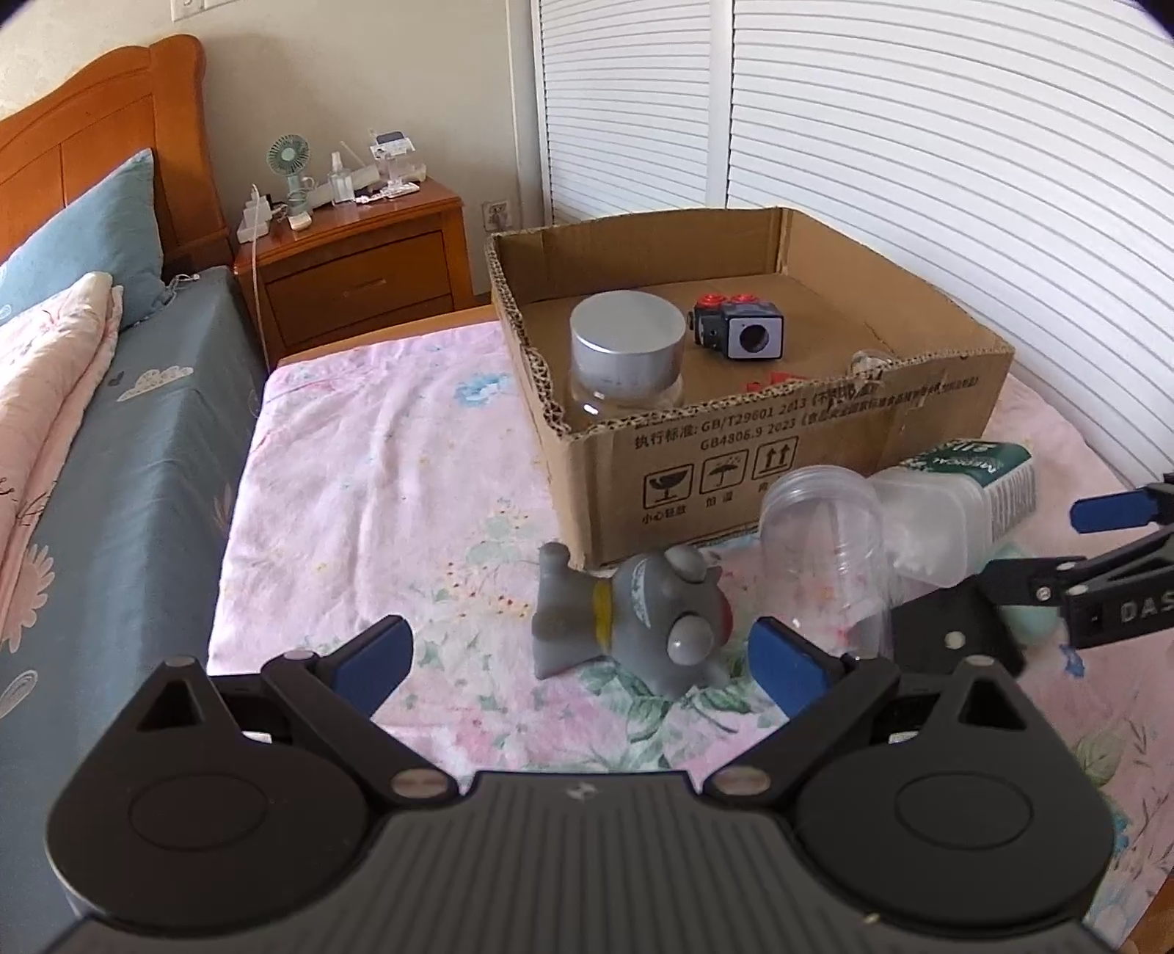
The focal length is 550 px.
### Shifting my gaze from the white bottle at (955, 498) to the grey toy animal in this shot, do my eyes move right or left?
Left

### To avoid crossing, the arm entering from the image's right edge should take which object, the white bottle at (955, 498) or the silver-lidded jar?
The white bottle

